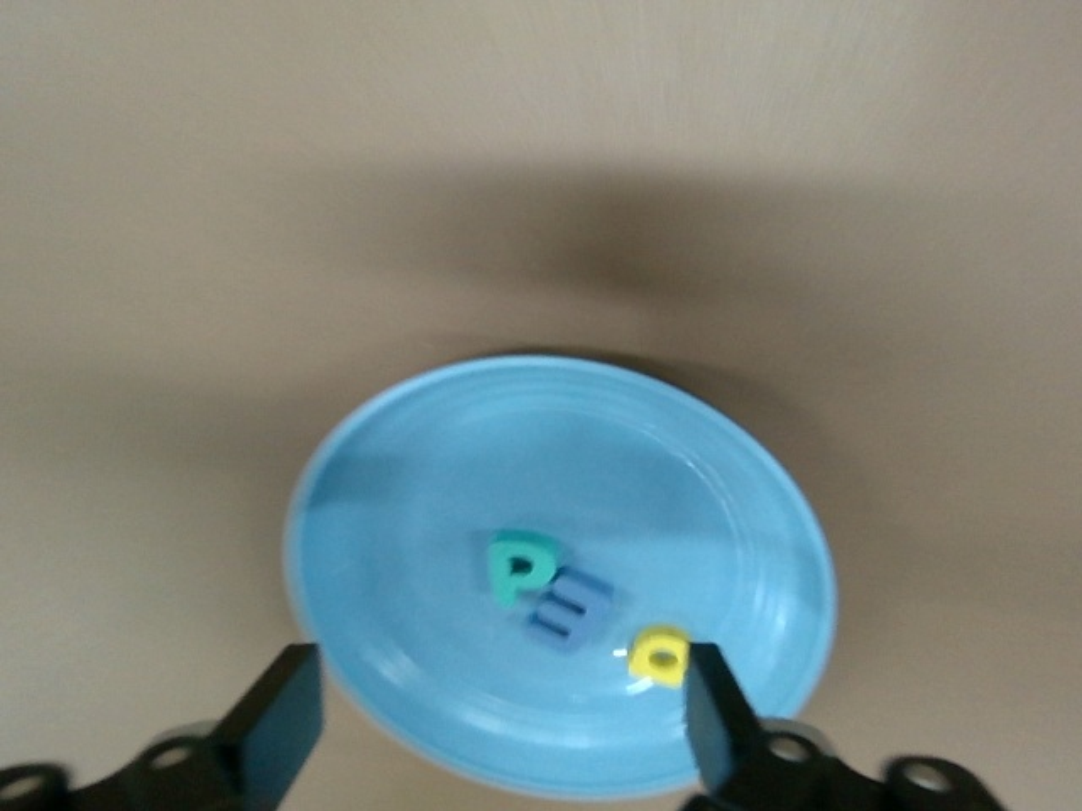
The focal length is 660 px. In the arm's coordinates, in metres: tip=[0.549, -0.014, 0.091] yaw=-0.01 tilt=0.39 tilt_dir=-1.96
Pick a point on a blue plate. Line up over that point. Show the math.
Blue plate: pixel (663, 502)
Where the gripper would land: (552, 482)
Gap right in the image: about 0.040 m
Gap up in the image: about -0.006 m
Image right, in the arm's axes = (cos(yaw), sin(yaw)) = (cos(-0.01), sin(-0.01)) = (1.000, -0.010)
Image up, in the arm's axes = (-sin(yaw), cos(yaw)) = (0.010, 1.000)
Move = gap right * image right + gap up * image up = 0.040 * (1.000, -0.010) + (-0.006) * (0.010, 1.000) = (0.040, -0.006) m
New position = tip + move = (0.549, -0.014) + (0.040, -0.006) = (0.589, -0.020) m
Length of the move = sqrt(0.040^2 + (-0.006)^2) = 0.040 m
Lined up already (within 0.02 m)? 0.040 >= 0.02, so no
